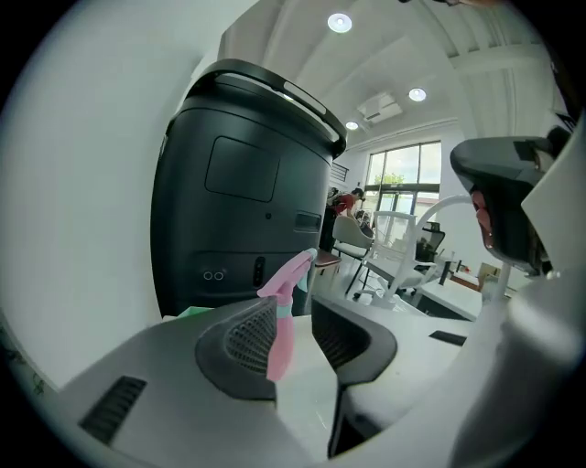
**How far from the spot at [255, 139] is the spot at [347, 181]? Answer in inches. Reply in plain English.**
The real-world distance between the spot at [347, 181] and the spot at [255, 139] is approximately 270.7 in.

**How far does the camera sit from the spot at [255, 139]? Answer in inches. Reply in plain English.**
In camera coordinates, the spot at [255, 139] has a depth of 11.0 in.

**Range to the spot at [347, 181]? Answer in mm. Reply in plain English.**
The distance from the camera to the spot at [347, 181] is 6186 mm.

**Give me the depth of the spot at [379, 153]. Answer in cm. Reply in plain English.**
The camera is separated from the spot at [379, 153] by 489.0 cm.

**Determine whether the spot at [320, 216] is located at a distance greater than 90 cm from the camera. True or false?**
false

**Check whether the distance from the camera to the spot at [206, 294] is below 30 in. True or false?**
true

